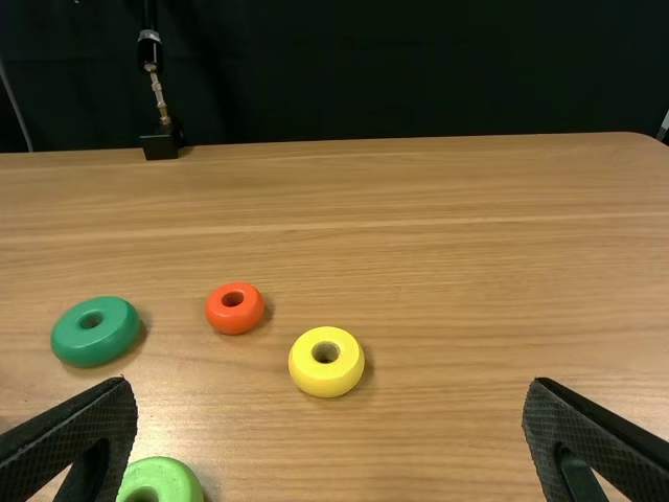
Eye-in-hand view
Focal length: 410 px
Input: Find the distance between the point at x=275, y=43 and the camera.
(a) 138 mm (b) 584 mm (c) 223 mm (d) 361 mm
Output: b
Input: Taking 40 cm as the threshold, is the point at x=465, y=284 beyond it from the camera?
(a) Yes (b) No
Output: b
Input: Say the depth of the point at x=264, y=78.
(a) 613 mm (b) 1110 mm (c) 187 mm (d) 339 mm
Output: a
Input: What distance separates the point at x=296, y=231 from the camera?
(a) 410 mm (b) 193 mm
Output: a
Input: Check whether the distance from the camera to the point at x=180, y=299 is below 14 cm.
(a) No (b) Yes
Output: a
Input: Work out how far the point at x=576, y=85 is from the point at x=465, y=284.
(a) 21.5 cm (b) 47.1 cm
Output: b
